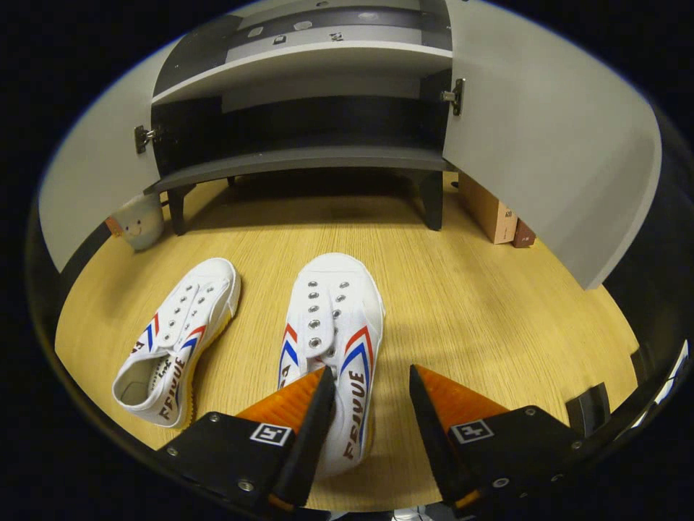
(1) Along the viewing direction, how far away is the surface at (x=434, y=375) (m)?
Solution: Roughly 0.115 m
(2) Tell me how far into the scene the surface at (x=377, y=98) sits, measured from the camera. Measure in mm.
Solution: Roughly 413 mm
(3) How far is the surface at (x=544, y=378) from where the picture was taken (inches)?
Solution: Roughly 5.4 in
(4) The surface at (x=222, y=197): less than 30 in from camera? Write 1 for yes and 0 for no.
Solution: 1
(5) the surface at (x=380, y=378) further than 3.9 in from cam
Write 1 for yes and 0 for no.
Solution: 1
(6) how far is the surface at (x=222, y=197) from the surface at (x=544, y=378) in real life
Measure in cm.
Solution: Roughly 68.8 cm
